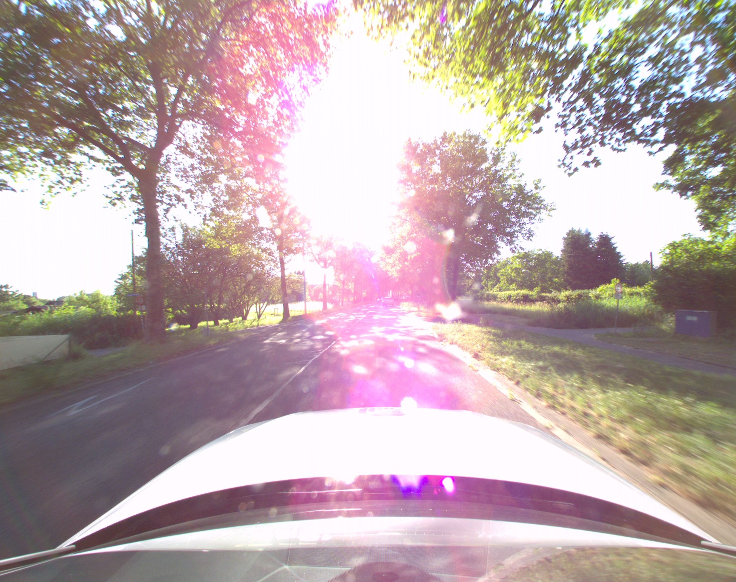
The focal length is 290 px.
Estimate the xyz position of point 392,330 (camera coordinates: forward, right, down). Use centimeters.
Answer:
(1352, 114, 181)

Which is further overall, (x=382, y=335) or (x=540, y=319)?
(x=540, y=319)

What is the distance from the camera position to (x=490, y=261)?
88.3 feet

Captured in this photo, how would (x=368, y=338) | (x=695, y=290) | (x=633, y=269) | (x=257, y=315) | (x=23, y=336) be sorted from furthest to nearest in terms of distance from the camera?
(x=633, y=269) > (x=257, y=315) > (x=23, y=336) > (x=695, y=290) > (x=368, y=338)

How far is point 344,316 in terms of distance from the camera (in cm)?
2349

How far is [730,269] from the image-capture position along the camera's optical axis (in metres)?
12.0

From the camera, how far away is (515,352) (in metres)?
6.64

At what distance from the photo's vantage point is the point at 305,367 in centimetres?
651

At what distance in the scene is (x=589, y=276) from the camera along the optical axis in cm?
5708

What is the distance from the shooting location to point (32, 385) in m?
5.24

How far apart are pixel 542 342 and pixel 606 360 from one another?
2539 mm

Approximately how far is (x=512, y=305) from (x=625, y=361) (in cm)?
3702

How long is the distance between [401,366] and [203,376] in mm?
4019

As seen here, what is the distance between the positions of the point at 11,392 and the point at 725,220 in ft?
81.0

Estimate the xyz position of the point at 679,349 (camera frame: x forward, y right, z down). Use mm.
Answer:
(10947, 12097, 2241)

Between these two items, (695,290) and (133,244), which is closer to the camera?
(695,290)

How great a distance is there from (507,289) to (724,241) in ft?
129

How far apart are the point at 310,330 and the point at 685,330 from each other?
17.7 meters

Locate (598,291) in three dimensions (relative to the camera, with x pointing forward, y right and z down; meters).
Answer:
(29.65, 23.97, 0.06)

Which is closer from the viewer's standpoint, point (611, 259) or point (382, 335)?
point (382, 335)

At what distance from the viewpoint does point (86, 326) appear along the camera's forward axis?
64.2ft

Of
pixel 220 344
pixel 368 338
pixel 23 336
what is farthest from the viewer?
pixel 23 336

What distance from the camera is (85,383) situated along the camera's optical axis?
559 centimetres
